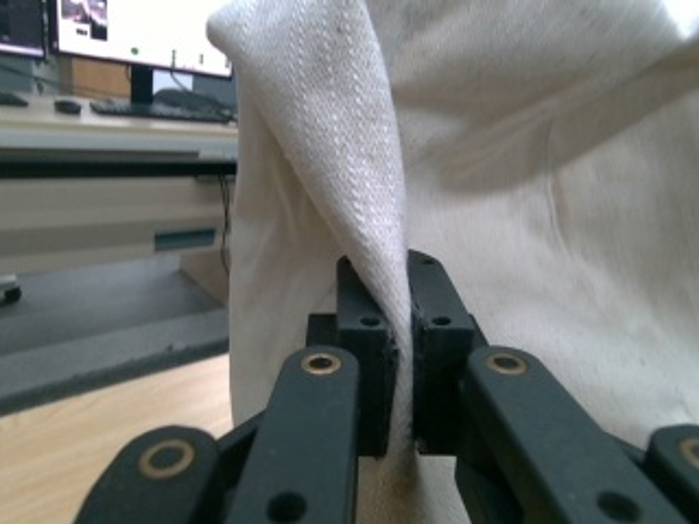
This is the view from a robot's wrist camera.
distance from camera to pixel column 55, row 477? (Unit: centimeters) 39.4 centimeters
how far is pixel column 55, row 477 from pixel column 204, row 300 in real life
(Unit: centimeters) 162.0 centimeters
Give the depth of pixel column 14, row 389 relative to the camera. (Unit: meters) 1.299 meters
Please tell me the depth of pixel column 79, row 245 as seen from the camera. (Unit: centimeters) 136.3 centimeters
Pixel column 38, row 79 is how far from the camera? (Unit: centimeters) 164.0 centimeters
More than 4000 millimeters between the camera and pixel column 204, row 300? no
